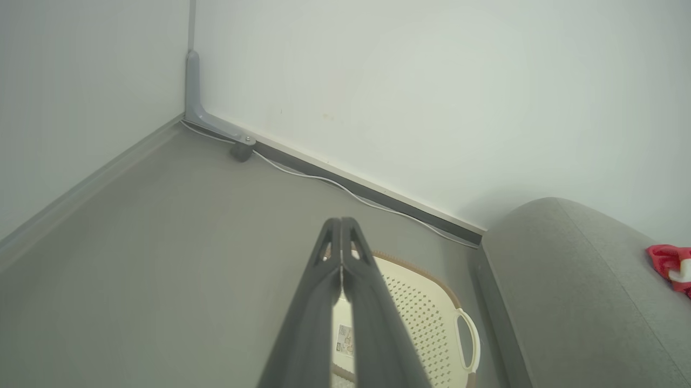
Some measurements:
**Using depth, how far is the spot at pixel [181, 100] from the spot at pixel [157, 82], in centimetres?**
11.7cm

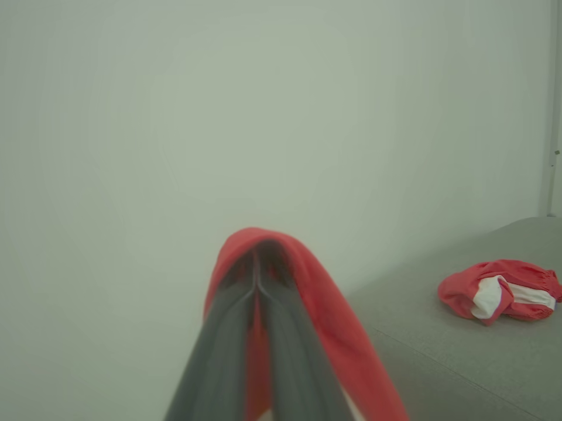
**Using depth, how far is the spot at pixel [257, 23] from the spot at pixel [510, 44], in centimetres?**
114.2cm

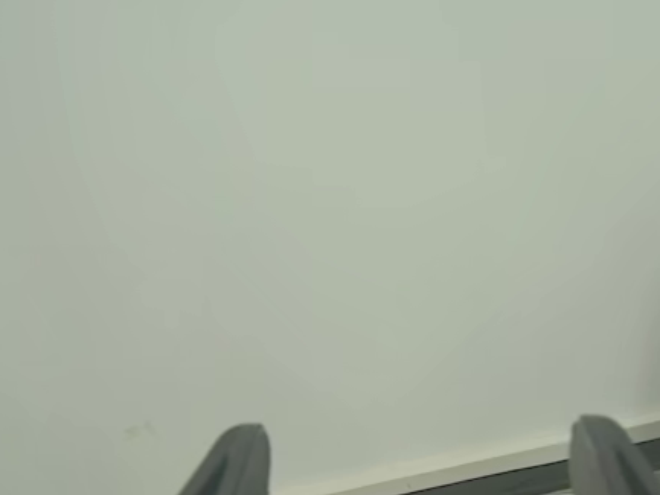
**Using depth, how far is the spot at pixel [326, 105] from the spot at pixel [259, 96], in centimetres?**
5.5cm

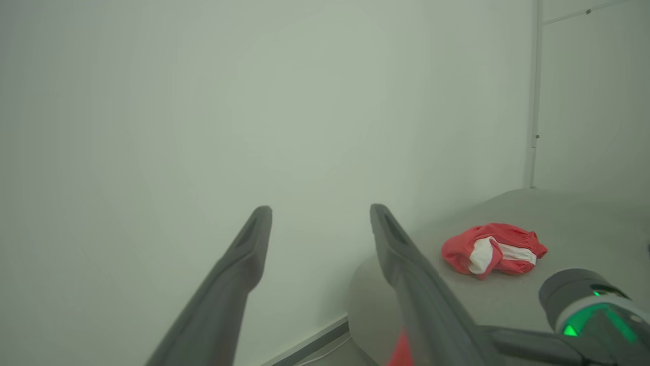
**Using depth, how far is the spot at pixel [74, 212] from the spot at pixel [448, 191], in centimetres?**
124.2cm

